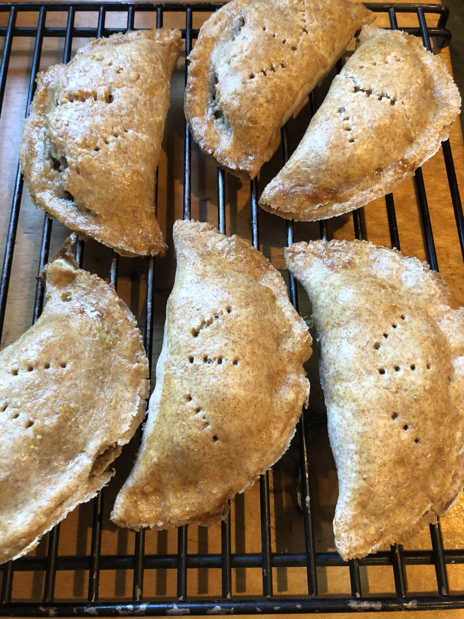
(1) What's the range from the camera to the hand pie at (218, 384)? Report lengths in millimetres.
Solution: 284 millimetres
(2) What's the depth of point (69, 278) in this frame? Report lengths in millimetres.
Solution: 317 millimetres
(3) Find the distance between point (330, 206) and the camera. Report lengths in millimetres.
Solution: 336 millimetres
(4) depth from camera for point (439, 406)
Report lengths in millimetres.
Solution: 289 millimetres
(5) The hand pie at (218, 384) from point (330, 206), distance? Report lengths in millimetres.
Solution: 124 millimetres
(6) Depth reading at point (363, 177)? Report lengths in millimetres.
Solution: 336 millimetres
